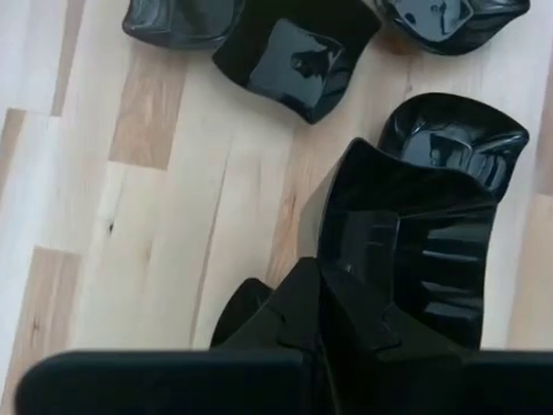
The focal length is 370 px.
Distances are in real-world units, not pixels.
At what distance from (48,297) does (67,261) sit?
31 millimetres

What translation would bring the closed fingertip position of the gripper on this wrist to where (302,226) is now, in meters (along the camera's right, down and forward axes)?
(0.007, -0.005, 0.162)

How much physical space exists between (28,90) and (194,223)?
16.3 centimetres

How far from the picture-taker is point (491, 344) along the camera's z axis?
261mm

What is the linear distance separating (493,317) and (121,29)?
0.346m

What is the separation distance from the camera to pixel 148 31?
0.877ft

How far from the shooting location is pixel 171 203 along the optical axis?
276mm

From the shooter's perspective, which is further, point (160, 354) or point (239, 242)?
point (239, 242)

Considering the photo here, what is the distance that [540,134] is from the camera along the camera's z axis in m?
0.268

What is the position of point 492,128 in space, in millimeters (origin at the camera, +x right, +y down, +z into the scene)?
(147, -53, 251)

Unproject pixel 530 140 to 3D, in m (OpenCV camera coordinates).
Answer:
(0.185, -0.049, 0.268)

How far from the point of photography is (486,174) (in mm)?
250

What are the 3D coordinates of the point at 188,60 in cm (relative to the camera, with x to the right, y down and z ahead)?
(-6.6, -10.9, 28.0)

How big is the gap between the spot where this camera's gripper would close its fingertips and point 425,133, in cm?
18.6

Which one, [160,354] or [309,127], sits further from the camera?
[309,127]

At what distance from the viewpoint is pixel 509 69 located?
0.272 meters

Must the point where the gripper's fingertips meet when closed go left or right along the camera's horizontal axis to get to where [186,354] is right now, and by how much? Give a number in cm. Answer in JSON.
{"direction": "left", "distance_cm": 2.1}

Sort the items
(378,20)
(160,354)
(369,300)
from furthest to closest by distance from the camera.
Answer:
(378,20) → (369,300) → (160,354)

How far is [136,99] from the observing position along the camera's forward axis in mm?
280

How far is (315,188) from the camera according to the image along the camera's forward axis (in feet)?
0.894

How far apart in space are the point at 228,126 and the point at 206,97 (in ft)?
0.089

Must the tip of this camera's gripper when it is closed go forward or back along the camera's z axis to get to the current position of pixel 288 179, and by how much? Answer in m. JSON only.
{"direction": "forward", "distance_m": 0.165}

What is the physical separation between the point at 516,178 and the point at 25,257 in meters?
0.366

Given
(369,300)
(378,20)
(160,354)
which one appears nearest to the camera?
(160,354)

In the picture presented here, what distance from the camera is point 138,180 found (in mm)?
278

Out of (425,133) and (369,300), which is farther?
(425,133)

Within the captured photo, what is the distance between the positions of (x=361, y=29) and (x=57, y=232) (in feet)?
0.859
